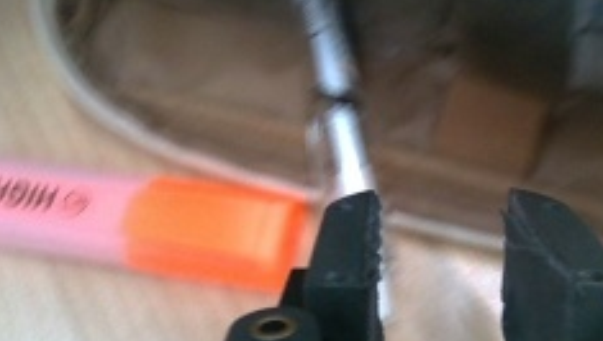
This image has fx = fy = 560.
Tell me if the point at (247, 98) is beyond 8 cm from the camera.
Yes
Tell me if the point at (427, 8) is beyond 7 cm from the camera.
Yes
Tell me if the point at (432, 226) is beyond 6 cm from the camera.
Yes
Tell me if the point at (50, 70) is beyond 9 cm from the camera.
Yes
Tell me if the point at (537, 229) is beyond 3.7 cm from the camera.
Yes
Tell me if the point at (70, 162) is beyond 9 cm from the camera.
Yes
